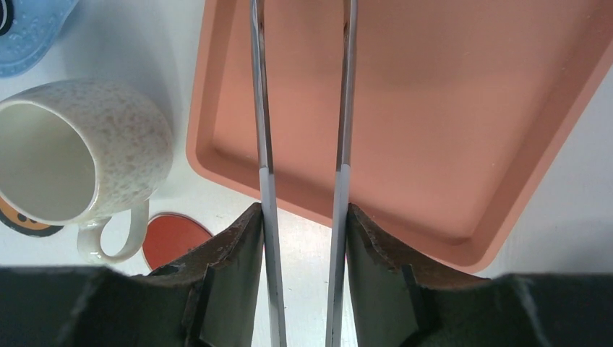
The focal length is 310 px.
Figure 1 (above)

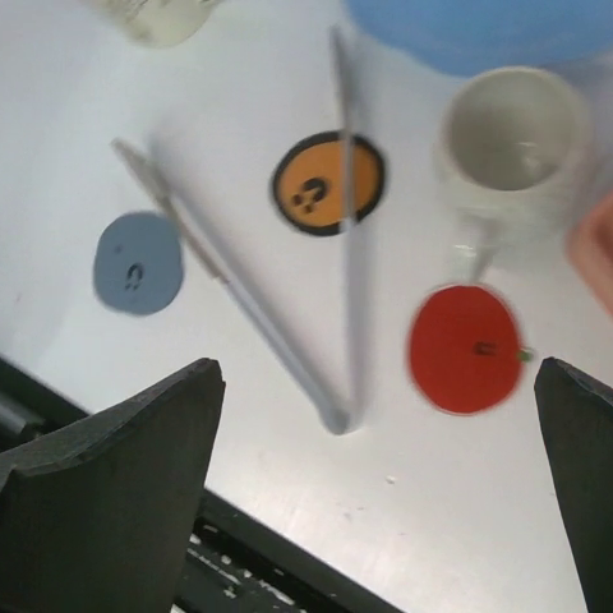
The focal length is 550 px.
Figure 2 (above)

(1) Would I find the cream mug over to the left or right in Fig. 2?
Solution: right
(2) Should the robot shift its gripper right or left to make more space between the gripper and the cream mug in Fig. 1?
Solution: right
